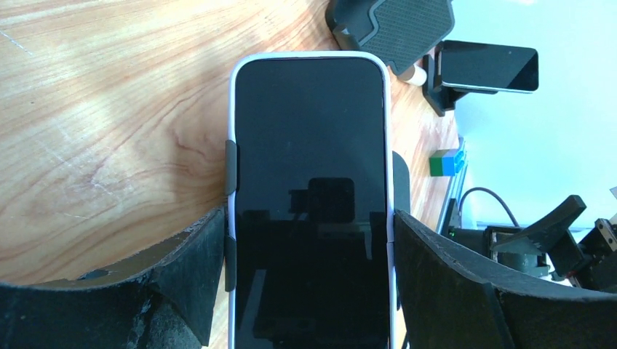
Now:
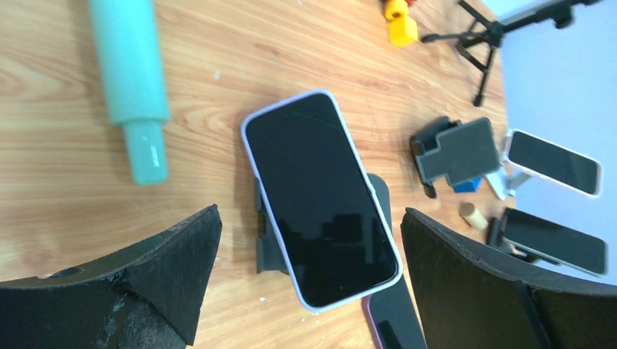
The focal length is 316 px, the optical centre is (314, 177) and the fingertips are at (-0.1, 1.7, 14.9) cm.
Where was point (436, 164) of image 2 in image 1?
[376, 53]
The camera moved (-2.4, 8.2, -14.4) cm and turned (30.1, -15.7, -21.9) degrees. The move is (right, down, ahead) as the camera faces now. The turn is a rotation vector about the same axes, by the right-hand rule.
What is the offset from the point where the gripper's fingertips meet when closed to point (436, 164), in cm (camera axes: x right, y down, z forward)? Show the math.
Same point in image 1: (376, 53)
Lens distortion: small
With the camera's turn undone = (376, 53) rotated by (-30.1, 15.7, 21.9) degrees = (482, 270)
Shift in y = 270 - 164 = 106 px
Pixels from centre = 270 - 177 = 93 px
Depth = (focal length · move down - pixels from centre · move ahead) / shift = (316 · 8.2 - 93 · (-14.4)) / 106 = (2591.2 - (-1339.2)) / 106 = 3930.4 / 106 = 37.1 cm
Right of the camera = (x - centre x) · depth / focal length = (436 - 314) · 37.1 / 316 = 14.3 cm
Down from the camera = (y - centre y) · depth / focal length = (164 - 177) · 37.1 / 316 = -1.5 cm
Offset = (right, down, depth) - fingertips = (14.3, -1.5, 37.1) - (-0.1, 1.7, 14.9) = (14.4, -3.2, 22.2) cm
Would closing now pinch that exact spot? no
